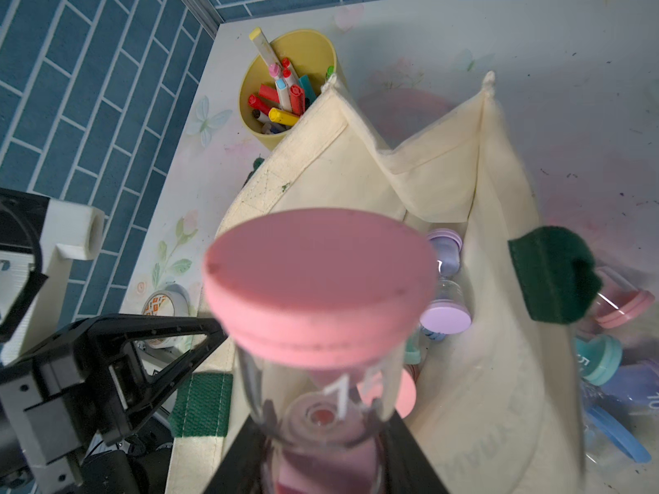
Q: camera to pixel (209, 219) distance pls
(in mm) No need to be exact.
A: ~506 mm
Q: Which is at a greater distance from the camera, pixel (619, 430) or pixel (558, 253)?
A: pixel (619, 430)
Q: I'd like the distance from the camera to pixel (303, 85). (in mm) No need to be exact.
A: ~331 mm
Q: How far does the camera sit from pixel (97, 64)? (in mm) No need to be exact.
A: ~465 mm
